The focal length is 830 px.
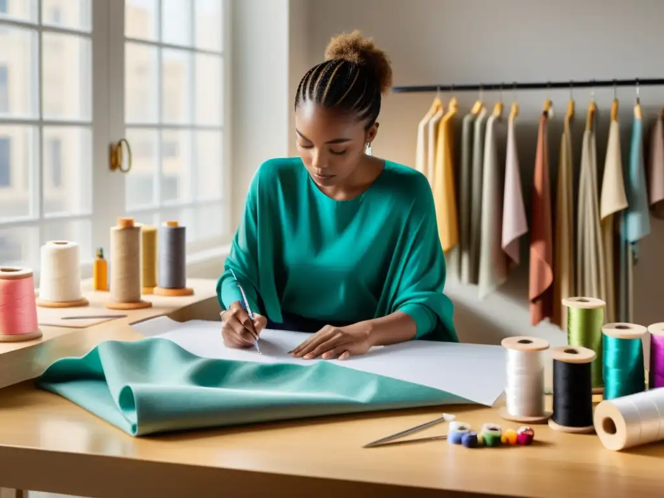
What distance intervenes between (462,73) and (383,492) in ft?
8.80

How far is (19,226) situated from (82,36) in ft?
2.02

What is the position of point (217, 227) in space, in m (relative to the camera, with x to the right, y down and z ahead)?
(-0.48, -0.09, 3.50)

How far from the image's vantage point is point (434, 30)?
11.4ft

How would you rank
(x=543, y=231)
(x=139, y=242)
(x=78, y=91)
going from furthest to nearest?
(x=543, y=231)
(x=78, y=91)
(x=139, y=242)

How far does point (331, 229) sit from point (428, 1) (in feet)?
6.19

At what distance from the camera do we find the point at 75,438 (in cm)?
118

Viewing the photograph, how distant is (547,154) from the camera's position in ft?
10.2

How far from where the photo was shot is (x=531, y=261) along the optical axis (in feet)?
10.3

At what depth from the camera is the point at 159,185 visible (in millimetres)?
3000

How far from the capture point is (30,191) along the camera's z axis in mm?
2314

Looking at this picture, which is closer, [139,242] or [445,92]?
[139,242]

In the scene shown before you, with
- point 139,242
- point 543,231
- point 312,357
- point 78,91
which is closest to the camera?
point 312,357

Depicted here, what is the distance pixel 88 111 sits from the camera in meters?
2.52

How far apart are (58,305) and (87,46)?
93 cm

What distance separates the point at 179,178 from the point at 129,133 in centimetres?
47

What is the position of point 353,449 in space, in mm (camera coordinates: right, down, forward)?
(30, 276, 1141)

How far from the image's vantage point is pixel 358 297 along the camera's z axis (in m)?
1.93

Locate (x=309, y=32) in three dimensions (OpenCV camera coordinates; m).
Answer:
(-0.10, -0.96, 3.63)

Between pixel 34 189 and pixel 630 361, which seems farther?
pixel 34 189

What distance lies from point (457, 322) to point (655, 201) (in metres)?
0.96

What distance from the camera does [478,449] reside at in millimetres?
1145
